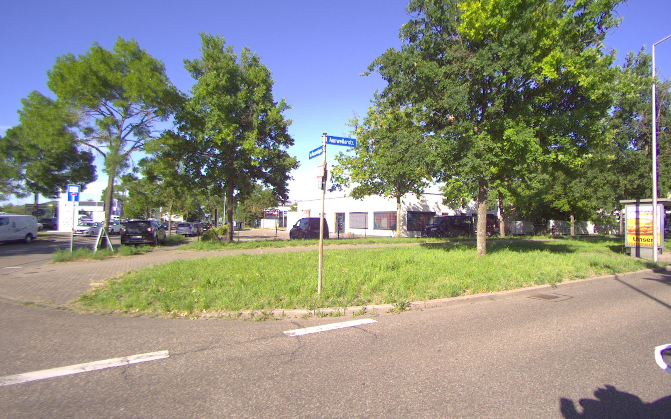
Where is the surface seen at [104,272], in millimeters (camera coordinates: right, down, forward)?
(-6798, 1676, 10003)

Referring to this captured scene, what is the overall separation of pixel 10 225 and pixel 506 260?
95.5 ft

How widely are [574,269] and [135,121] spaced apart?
54.6 feet

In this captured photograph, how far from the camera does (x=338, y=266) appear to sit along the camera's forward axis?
361 inches

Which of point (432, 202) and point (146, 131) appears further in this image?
point (432, 202)

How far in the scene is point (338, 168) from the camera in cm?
2306

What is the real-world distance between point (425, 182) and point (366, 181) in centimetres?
423

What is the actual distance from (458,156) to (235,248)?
32.6 ft

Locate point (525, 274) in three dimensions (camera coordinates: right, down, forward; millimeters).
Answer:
(4594, 1468, 8429)

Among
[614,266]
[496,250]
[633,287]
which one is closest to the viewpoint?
[633,287]

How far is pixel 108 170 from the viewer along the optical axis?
1249 cm

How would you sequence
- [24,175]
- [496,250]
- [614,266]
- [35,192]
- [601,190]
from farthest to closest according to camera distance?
[35,192]
[24,175]
[601,190]
[496,250]
[614,266]

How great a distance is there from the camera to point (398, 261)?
1118cm

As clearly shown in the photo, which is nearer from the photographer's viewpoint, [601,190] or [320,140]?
[320,140]

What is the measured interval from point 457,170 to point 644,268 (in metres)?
6.60

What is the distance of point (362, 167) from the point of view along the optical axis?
2644cm

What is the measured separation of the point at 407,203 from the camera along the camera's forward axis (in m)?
35.2

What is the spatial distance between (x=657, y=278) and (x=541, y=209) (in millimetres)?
34771

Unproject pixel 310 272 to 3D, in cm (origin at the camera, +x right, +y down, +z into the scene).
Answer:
(-66, 140, 831)

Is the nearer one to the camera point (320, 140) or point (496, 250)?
point (320, 140)

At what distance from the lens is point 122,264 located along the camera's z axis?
11.3 metres

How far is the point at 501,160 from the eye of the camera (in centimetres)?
1304

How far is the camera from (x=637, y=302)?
6508mm
